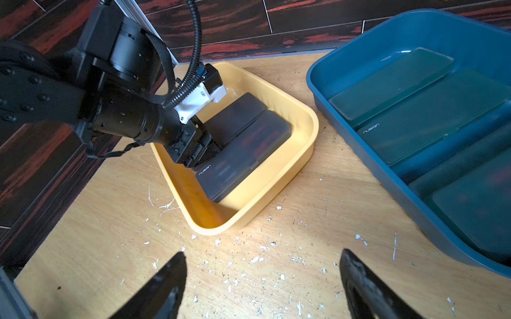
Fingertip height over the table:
188 mm.
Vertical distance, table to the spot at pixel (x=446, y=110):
31 mm.
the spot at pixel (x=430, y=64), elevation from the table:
31 mm.
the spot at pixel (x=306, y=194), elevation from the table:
0 mm.
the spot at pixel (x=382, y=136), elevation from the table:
31 mm.
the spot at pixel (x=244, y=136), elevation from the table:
31 mm.
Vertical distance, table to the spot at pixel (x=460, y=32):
58 mm.
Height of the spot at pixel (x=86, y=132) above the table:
203 mm.
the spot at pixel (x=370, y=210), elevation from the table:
0 mm.
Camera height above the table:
291 mm.
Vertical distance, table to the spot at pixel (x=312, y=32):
29 mm.
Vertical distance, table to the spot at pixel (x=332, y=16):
57 mm.
